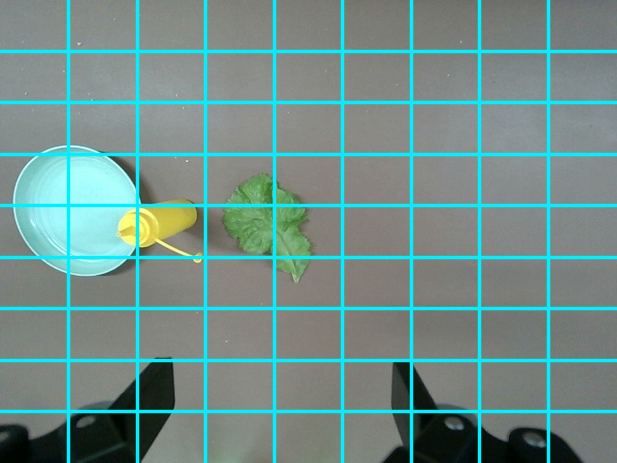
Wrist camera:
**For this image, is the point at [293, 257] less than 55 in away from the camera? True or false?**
true

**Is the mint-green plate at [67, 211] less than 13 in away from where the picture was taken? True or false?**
false

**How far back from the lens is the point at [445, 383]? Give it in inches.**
23.9 in

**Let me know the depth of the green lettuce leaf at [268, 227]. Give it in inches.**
22.1 in

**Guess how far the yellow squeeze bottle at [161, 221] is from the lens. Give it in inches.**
18.2 in

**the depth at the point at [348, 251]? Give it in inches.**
22.6 in

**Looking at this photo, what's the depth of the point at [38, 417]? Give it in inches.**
25.7 in

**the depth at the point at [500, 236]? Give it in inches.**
22.1 in

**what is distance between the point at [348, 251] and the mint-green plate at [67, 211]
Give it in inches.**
17.4 in

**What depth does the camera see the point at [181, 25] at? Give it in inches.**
20.7 in

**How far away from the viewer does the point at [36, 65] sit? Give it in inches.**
21.5 in

